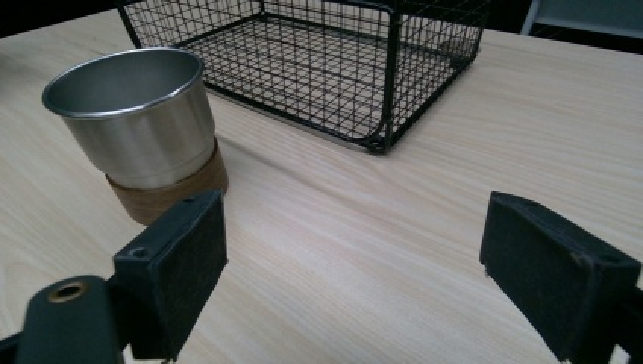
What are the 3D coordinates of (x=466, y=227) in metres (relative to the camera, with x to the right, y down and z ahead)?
(0.088, 0.028, 0.200)

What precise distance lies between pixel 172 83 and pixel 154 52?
0.069 ft

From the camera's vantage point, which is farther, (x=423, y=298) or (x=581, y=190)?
(x=581, y=190)

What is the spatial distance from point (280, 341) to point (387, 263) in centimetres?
7.0

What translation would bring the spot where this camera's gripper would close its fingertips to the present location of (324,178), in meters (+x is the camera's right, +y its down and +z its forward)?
(-0.006, -0.009, 0.124)

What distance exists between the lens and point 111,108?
20.7 cm

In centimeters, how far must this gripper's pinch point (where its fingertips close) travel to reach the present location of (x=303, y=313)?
8.0

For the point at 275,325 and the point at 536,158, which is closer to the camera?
the point at 275,325

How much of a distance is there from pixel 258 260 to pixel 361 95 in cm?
19.6

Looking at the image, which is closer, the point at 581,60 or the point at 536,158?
the point at 536,158

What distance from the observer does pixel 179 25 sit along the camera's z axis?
1.610ft

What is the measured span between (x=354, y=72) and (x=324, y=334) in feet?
0.90

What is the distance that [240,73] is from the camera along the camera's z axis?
35.7 cm

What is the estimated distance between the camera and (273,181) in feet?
0.77

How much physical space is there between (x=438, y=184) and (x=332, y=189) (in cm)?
7.4

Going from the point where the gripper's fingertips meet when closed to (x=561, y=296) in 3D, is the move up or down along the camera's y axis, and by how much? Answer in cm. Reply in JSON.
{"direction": "down", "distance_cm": 1.7}

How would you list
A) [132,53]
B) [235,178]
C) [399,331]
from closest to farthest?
[399,331], [132,53], [235,178]

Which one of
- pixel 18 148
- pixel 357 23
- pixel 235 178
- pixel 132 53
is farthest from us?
pixel 357 23

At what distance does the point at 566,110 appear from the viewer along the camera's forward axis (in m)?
0.29

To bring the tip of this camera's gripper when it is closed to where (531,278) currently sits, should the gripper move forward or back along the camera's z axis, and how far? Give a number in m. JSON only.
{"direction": "back", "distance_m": 0.036}

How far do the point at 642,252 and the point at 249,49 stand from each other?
404 millimetres

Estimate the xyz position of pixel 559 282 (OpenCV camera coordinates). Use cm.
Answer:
(5.0, 2.1, 6.8)

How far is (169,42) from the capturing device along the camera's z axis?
447 mm

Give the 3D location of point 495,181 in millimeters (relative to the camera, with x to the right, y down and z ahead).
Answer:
(121, 0, 229)

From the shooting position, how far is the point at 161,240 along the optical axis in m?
0.07

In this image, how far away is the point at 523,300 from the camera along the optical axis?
0.260 ft

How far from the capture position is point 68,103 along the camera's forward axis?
0.18 metres
